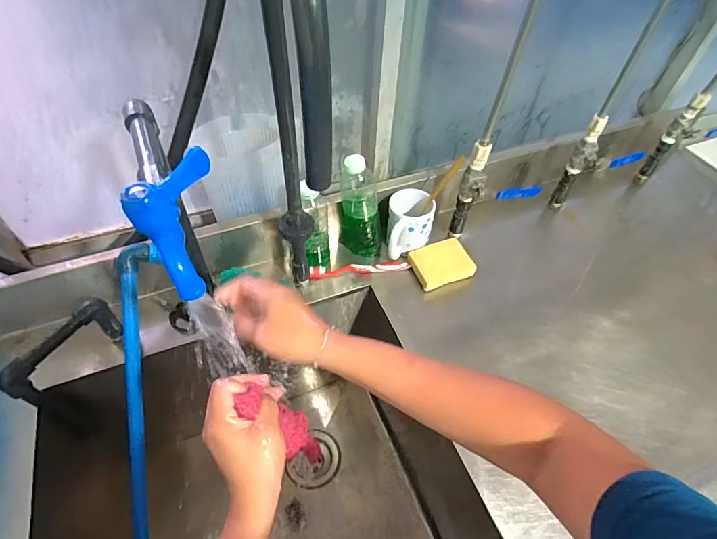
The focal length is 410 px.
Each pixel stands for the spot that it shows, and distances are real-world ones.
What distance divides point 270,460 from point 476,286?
0.569 meters

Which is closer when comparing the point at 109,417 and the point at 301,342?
the point at 301,342

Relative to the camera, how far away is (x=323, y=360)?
1.289 ft

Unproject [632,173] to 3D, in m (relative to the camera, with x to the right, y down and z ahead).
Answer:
(0.619, -0.218, 0.936)

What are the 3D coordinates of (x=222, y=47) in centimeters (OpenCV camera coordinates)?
(-19.8, -32.3, 60.3)

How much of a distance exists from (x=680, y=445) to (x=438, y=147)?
0.629 m

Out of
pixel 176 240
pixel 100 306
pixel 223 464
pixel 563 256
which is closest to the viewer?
pixel 176 240

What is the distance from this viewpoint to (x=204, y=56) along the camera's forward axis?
22.07 inches

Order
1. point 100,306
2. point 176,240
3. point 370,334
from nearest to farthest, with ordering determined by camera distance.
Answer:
point 176,240, point 100,306, point 370,334

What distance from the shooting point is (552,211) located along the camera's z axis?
0.888 metres

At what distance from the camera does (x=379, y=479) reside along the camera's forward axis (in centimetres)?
86.4

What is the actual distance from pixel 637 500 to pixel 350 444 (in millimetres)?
716

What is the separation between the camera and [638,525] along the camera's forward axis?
0.819ft

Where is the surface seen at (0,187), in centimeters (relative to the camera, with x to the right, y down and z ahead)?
(-54.1, -12.3, 62.5)

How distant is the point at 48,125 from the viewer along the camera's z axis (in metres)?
0.594

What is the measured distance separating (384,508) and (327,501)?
0.382ft

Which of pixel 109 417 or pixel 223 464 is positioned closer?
pixel 223 464

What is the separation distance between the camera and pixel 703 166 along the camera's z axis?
37.82 inches

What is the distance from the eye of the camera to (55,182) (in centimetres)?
65.3

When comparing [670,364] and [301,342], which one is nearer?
[301,342]

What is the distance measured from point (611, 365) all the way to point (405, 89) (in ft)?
1.877

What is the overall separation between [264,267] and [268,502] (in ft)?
1.503

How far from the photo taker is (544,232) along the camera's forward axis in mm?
916
